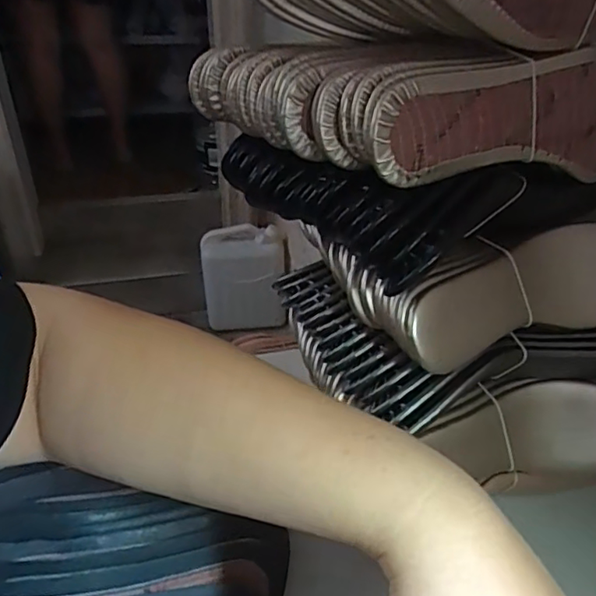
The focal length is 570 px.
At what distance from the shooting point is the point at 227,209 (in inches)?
83.89

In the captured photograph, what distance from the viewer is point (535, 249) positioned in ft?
1.292

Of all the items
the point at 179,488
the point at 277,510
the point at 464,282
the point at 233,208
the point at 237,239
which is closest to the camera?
the point at 277,510

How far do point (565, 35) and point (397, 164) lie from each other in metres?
0.116

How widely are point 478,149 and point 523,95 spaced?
36 millimetres

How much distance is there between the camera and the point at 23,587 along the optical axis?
0.364 meters

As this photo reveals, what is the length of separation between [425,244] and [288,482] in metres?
0.137

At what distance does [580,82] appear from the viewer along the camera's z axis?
1.007ft

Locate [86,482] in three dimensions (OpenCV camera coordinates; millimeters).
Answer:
(-155, 137, 432)

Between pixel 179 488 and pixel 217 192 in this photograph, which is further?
pixel 217 192

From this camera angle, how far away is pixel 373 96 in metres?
0.278

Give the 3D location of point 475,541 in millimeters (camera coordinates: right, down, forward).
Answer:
(62, 85, 191)

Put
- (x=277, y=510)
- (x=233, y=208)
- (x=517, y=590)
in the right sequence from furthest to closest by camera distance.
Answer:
(x=233, y=208), (x=277, y=510), (x=517, y=590)

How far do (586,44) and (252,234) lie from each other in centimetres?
155.0

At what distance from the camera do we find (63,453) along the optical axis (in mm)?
289

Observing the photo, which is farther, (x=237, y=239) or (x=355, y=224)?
(x=237, y=239)

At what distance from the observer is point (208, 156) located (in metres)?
2.172

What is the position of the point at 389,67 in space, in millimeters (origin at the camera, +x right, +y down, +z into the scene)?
(46, -113, 276)

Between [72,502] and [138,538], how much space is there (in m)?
0.054

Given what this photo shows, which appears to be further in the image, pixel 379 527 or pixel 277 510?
pixel 277 510

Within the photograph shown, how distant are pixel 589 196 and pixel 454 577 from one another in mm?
298

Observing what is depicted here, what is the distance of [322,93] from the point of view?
0.976 feet

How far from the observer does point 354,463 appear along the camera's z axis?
217 millimetres
